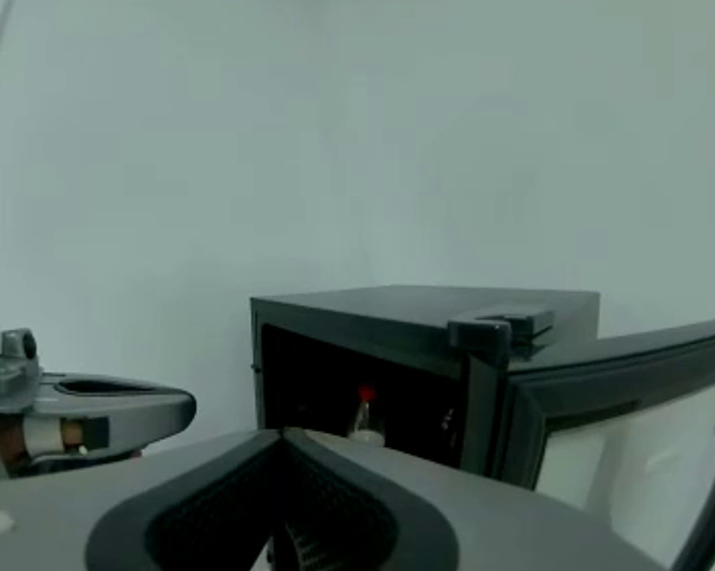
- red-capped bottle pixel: column 367, row 408
